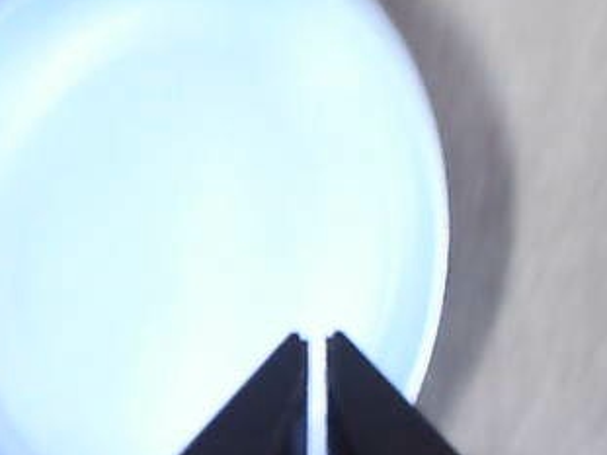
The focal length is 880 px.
Which one is closer to the lens, the spot at pixel (x=350, y=247) or the spot at pixel (x=88, y=204), in this image?
A. the spot at pixel (x=88, y=204) B. the spot at pixel (x=350, y=247)

B.

Compute the depth of the spot at pixel (x=118, y=278) in camera coordinates.
A. 8.9 cm B. 18.9 cm C. 27.5 cm D. 12.9 cm

C.

Okay, the spot at pixel (x=94, y=428) versus the spot at pixel (x=492, y=204): which one's closer to the camera?
A. the spot at pixel (x=492, y=204) B. the spot at pixel (x=94, y=428)

A.

How much distance separates the camera from the spot at pixel (x=188, y=377)?
A. 25.8 cm B. 49.2 cm

A.

Compute the depth of the spot at pixel (x=260, y=153) in camera coordinates.
A. 25.9 cm B. 12.5 cm

A.

